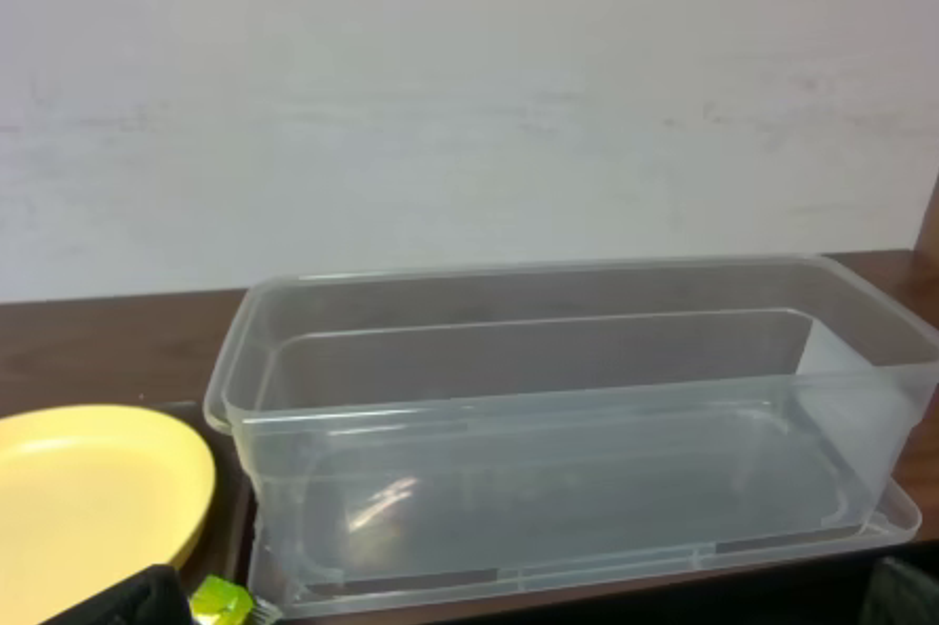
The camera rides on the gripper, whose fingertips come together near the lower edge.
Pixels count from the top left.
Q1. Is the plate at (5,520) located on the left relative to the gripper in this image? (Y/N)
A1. Y

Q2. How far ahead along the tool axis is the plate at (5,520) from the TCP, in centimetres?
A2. Roughly 19.8cm.

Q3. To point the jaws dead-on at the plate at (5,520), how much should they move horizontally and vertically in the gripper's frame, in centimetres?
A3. Left 24.9cm and down 13.2cm.

